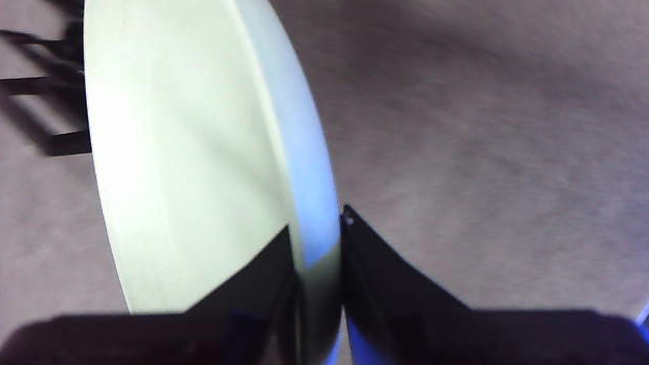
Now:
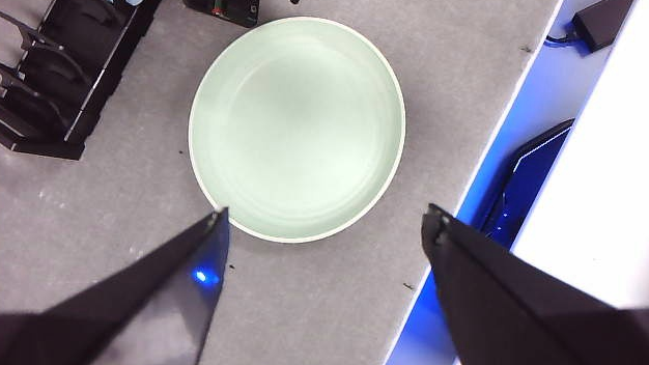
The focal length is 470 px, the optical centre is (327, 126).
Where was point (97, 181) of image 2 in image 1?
hidden
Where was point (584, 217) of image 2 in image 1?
out of view
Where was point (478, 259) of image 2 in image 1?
on the gripper
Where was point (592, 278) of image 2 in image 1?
out of view
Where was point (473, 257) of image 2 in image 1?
on the gripper
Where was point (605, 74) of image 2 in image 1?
out of view
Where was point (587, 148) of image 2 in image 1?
out of view
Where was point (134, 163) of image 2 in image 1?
hidden
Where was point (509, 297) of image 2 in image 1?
on the gripper
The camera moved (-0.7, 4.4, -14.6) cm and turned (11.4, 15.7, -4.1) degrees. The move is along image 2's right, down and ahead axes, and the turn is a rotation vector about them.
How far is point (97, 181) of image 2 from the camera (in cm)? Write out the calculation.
In image 1: hidden, so can't triangulate
Depth ≈ 48.3 cm
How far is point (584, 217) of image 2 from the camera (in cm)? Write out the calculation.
In image 1: out of view, so can't triangulate
Depth ≈ 37.0 cm
